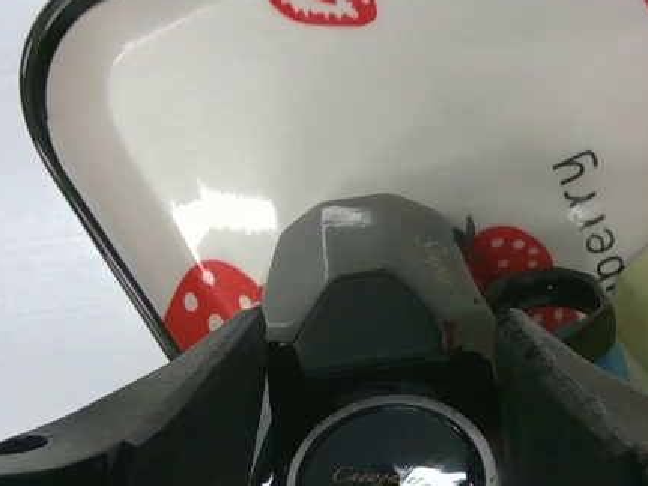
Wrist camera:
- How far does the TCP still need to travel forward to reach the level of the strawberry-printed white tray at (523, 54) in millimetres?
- 114mm
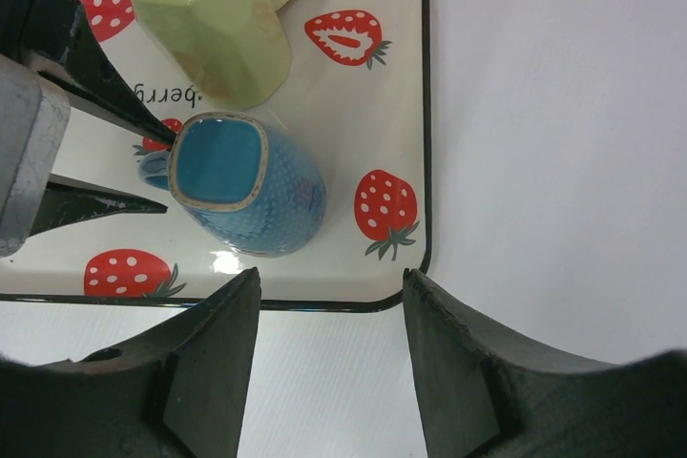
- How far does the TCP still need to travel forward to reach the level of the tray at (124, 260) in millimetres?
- 95mm
